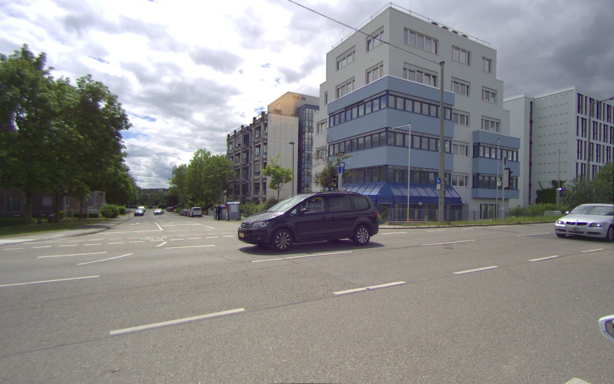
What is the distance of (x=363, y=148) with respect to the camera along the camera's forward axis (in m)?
34.7

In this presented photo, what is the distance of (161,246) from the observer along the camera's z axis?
9583 mm

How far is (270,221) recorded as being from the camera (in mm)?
9404

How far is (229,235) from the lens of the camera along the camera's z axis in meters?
13.0

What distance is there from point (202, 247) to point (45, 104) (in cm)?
1764

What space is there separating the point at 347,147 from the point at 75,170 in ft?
86.7

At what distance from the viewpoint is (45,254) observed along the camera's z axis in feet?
27.1

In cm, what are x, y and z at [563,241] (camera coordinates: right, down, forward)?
(888, 159, 1101)

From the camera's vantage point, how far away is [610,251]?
8933 millimetres

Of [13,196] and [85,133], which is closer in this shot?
[85,133]

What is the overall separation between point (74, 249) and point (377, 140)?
28.5m

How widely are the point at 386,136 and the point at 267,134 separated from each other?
101 ft

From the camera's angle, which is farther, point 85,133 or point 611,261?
point 85,133

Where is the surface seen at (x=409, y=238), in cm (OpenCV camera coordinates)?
(369, 157, 1157)

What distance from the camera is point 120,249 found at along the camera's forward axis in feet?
29.6

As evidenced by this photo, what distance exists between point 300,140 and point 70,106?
4435 centimetres

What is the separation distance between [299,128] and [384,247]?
5618 centimetres

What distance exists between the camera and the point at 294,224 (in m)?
9.49

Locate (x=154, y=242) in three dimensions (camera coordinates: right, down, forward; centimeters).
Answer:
(-533, 159, 1084)

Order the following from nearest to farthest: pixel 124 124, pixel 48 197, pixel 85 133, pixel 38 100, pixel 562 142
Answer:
pixel 38 100
pixel 85 133
pixel 124 124
pixel 48 197
pixel 562 142

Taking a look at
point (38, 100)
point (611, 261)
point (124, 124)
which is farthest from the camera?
point (124, 124)

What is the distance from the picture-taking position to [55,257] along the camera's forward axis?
25.9 feet

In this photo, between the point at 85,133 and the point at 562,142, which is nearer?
the point at 85,133
